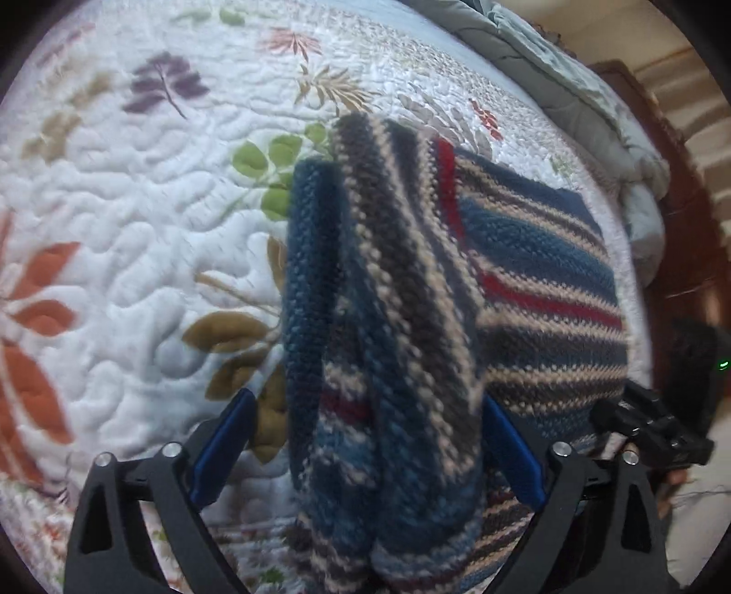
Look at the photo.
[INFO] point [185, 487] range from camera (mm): 55
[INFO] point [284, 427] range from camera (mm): 112
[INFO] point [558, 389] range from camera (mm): 106
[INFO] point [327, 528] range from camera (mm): 84
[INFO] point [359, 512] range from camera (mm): 81
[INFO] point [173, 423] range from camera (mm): 87
